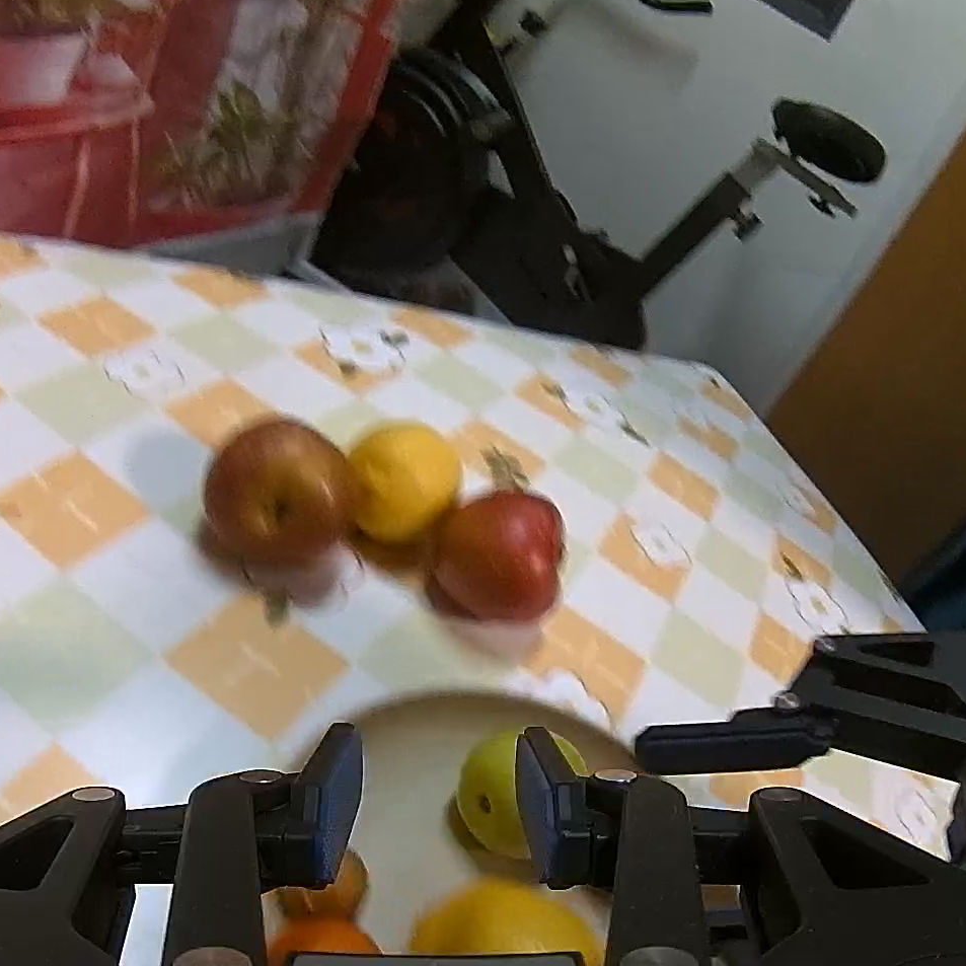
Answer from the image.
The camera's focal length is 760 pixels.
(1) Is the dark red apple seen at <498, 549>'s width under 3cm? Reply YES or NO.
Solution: NO.
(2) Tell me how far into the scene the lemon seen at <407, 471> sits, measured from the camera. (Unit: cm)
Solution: 33.3
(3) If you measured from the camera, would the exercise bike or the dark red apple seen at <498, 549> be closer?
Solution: dark red apple
